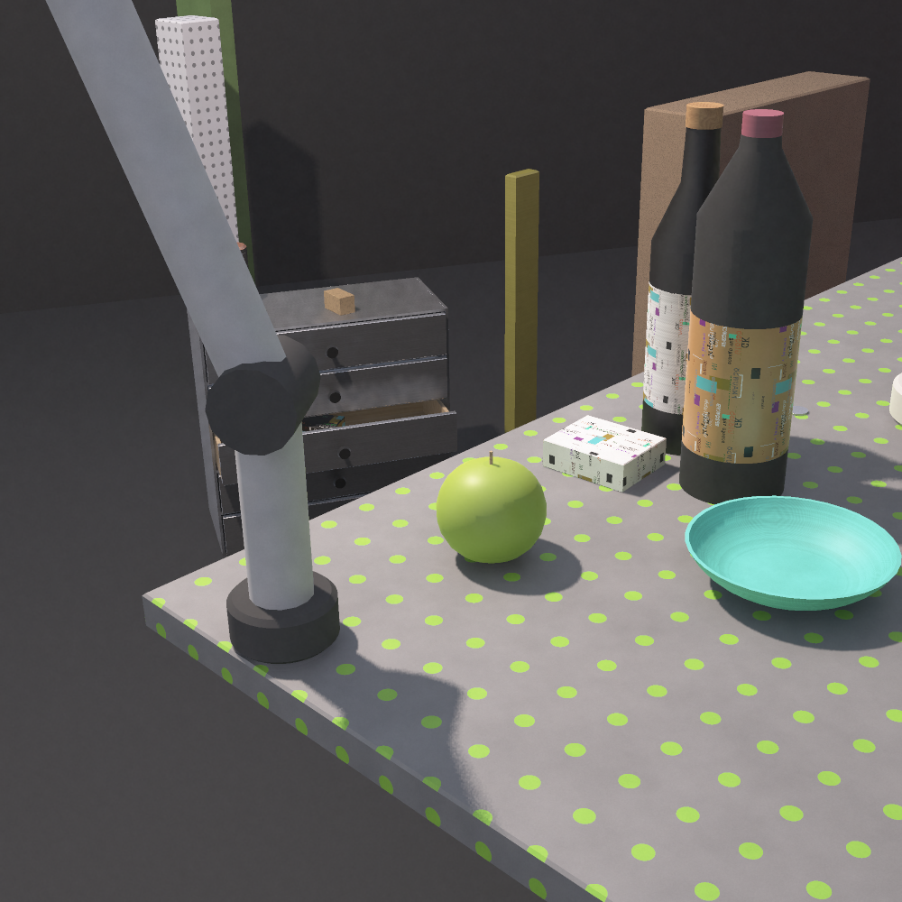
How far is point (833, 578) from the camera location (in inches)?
36.24

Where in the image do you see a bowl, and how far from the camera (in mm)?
[792, 552], 956 mm

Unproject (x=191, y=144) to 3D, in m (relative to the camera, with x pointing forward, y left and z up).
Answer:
(0.732, 0.152, 0.179)

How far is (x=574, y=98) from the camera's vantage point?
4492mm

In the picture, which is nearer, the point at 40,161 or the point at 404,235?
the point at 40,161

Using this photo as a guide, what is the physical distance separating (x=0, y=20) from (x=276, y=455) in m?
3.562

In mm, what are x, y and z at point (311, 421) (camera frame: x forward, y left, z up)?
(2655, 295, 62)

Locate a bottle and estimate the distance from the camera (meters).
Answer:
[745, 321], 0.965 meters

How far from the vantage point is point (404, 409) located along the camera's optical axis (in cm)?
285.7

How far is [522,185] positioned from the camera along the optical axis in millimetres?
2798

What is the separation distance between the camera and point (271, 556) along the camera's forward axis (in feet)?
2.689

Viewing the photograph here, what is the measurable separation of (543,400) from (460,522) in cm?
254.7

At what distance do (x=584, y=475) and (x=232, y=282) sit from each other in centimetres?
43.0

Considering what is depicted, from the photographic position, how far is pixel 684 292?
3.481ft

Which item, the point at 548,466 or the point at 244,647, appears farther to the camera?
the point at 548,466

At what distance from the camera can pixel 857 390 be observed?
125.5 centimetres

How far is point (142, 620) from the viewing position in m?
2.471

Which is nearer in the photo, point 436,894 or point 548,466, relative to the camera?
point 548,466

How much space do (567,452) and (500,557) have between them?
18.3 cm
